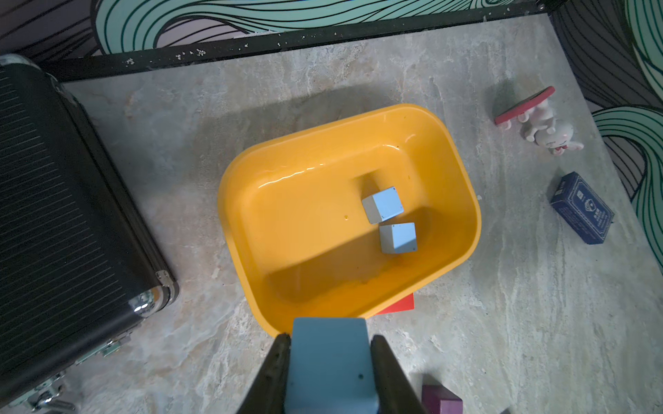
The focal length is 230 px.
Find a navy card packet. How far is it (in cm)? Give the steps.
Pixel: (581, 208)
Opposite edges: (567, 223), (597, 196)
Apparent size = sqrt((597 - 567)**2 + (223 - 196)**2) = 40 px
Actual size ~ 6.3 cm
Distance from the camera = focal length * actual size / apparent size = 230 * 6.3 / 40 = 36.2 cm
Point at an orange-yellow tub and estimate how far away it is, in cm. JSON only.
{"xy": [305, 222], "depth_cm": 26.3}
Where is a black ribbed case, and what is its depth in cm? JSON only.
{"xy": [54, 215], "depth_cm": 16.0}
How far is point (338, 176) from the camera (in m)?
0.281
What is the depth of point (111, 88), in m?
0.240
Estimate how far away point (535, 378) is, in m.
0.309
